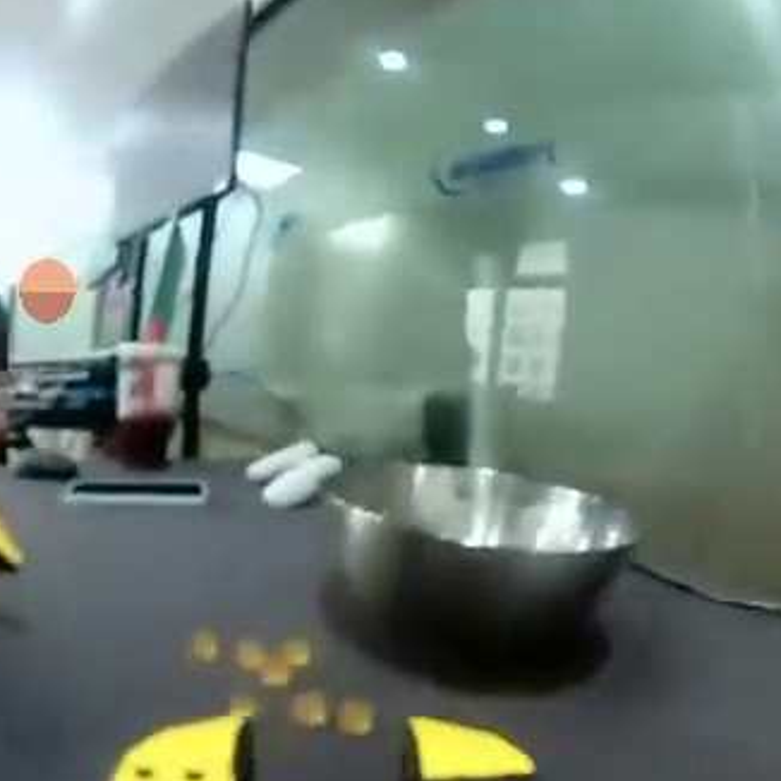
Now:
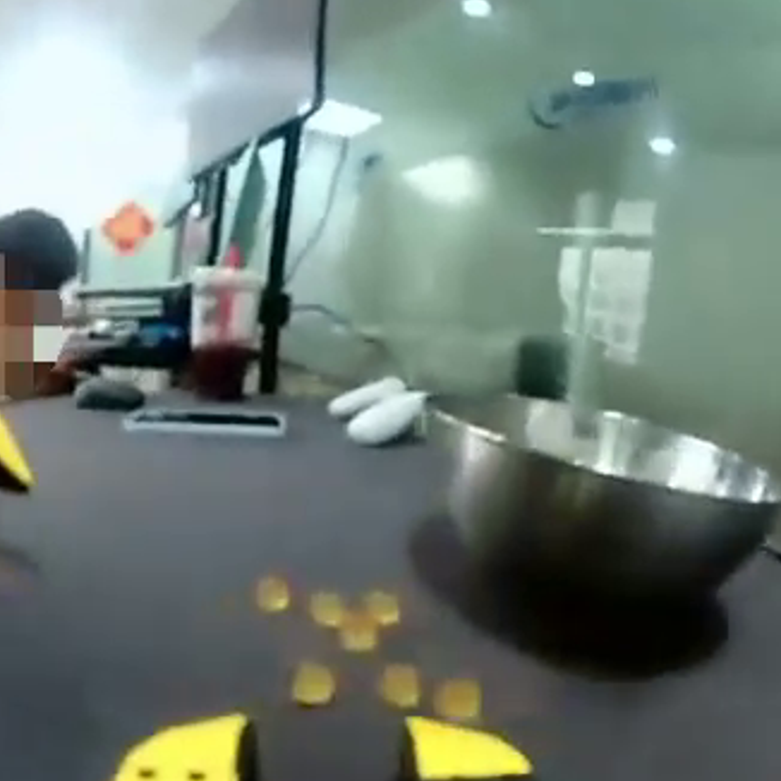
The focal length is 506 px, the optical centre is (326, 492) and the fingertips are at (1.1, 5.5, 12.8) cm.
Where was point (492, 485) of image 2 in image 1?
[375, 553]
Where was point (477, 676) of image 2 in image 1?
[370, 699]
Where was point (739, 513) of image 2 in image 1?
[589, 563]
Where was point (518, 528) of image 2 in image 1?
[400, 588]
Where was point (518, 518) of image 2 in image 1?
[399, 580]
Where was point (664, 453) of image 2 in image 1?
[535, 509]
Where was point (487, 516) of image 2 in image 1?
[375, 577]
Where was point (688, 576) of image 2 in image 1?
[545, 613]
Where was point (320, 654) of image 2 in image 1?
[247, 689]
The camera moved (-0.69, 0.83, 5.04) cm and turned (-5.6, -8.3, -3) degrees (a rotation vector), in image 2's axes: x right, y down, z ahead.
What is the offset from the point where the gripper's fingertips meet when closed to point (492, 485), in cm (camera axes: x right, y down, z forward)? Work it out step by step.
Same point in image 1: (375, 553)
Lens distortion: too large to triangulate
Depth ≈ 19.1 cm
Right of the camera ≈ 6.5 cm
Down from the camera ≈ -0.3 cm
From the fingertips = (right, down, depth) − fingertips = (6.5, -0.3, 19.1) − (1.1, 5.5, 12.8) = (5.4, -5.8, 6.3) cm
Would the fingertips close on that exact spot? no
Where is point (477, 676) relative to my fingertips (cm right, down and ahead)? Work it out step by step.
Same point in image 1: (370, 699)
Lens distortion: too large to triangulate
Depth ≈ 18.3 cm
Right of the camera ≈ 5.9 cm
Down from the camera ≈ 7.3 cm
From the fingertips = (right, down, depth) − fingertips = (5.9, 7.3, 18.3) − (1.1, 5.5, 12.8) = (4.8, 1.8, 5.5) cm
Would the fingertips close on that exact spot? no
